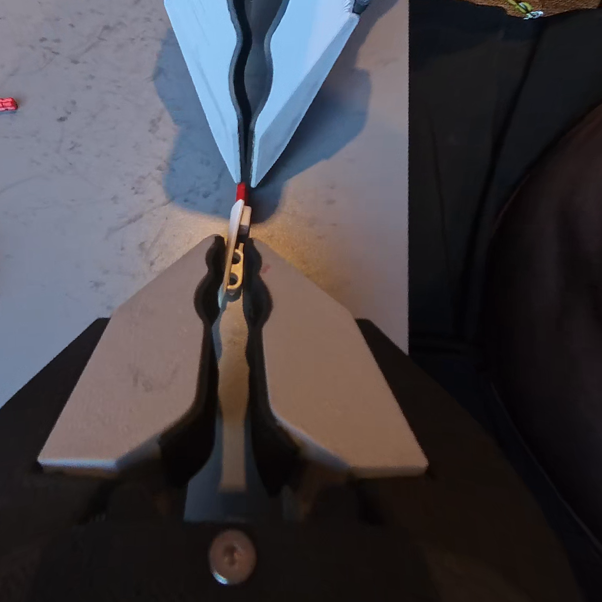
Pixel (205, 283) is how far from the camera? 10.4 centimeters from the camera.
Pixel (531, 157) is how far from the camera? 27.4 centimeters from the camera.
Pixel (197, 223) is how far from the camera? 15.0 centimeters from the camera.
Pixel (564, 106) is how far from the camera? 27.7 centimeters from the camera.
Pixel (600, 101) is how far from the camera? 28.3 centimeters from the camera.
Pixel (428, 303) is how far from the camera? 26.3 centimeters from the camera.
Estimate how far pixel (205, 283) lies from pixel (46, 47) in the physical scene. They're about 14.4 centimeters apart.
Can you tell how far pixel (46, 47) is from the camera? About 15.1 centimeters from the camera.
